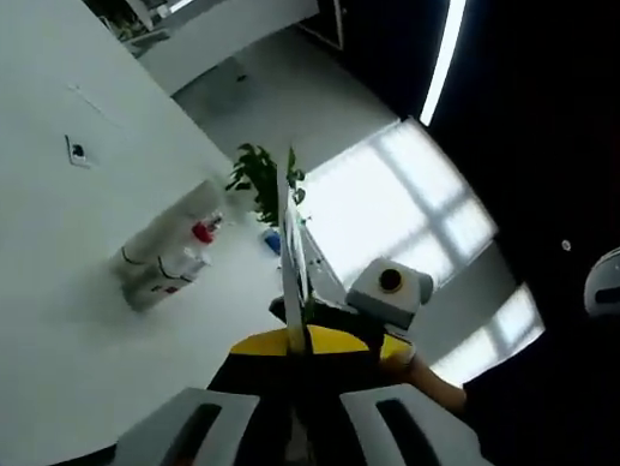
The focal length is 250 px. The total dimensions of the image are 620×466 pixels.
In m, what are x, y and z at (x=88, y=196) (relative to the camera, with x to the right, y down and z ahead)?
(-0.321, -0.045, 0.259)

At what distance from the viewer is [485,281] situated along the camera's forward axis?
7.164ft

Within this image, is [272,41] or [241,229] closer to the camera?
[241,229]

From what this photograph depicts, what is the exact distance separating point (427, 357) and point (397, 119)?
2.630 m

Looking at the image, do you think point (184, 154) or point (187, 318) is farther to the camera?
point (184, 154)

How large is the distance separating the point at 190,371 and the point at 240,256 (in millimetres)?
530

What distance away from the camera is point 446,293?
7.319ft

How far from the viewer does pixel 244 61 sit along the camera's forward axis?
3.015 meters

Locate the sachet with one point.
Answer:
(289, 246)

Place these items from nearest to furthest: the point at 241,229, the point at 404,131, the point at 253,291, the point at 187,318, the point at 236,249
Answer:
the point at 187,318 → the point at 253,291 → the point at 236,249 → the point at 241,229 → the point at 404,131

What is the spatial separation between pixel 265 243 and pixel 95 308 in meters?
1.072

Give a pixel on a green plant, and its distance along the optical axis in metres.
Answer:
[257, 175], 1.024 metres

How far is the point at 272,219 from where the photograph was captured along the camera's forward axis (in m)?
1.127

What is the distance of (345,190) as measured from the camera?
259.2cm

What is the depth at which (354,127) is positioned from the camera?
2.697m

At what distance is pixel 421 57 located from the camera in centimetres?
197.2

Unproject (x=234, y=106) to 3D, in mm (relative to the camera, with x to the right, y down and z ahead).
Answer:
(-968, -1631, 2879)

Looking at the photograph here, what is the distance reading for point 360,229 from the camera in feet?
8.212

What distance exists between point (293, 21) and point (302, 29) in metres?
0.978
